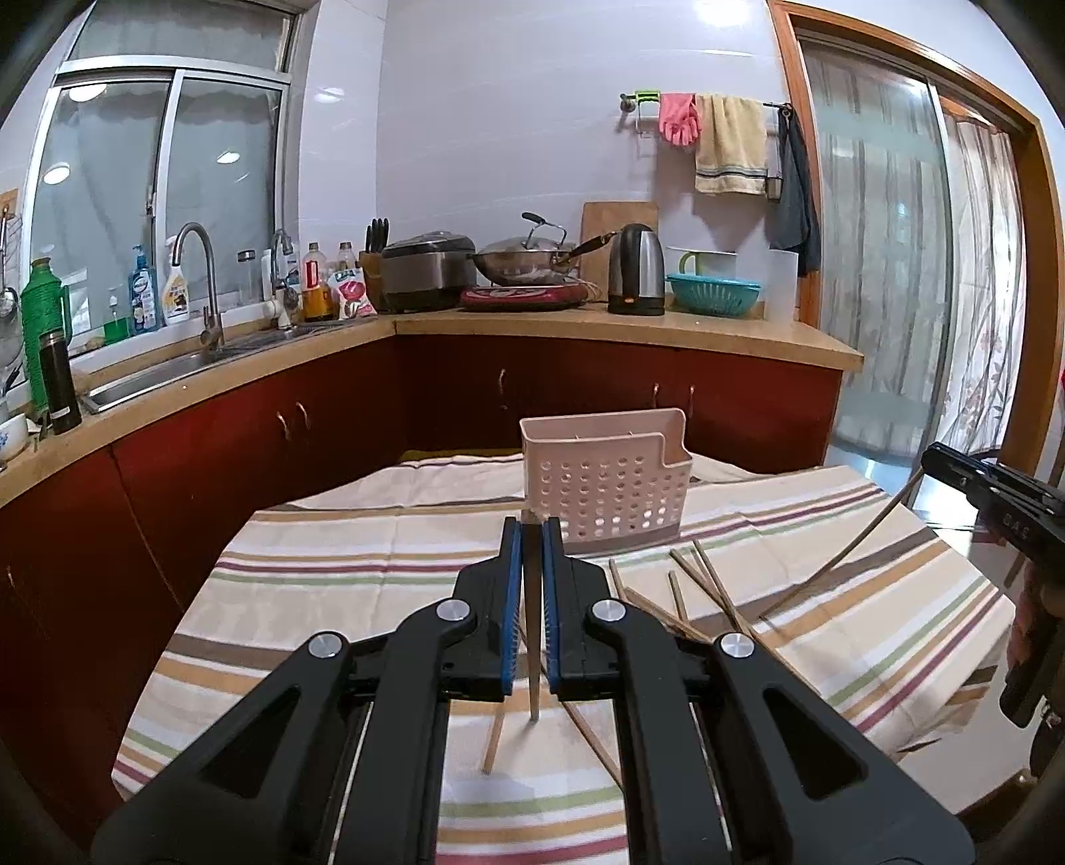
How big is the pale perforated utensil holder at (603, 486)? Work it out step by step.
Physical size ≈ 15.6 cm
Opposite edges: (603, 413), (613, 552)
Size in pixels = √((613 - 603)² + (552 - 413)²) = 139 px
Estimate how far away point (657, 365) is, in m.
0.822
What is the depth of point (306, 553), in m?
0.435
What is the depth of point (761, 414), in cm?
77.6
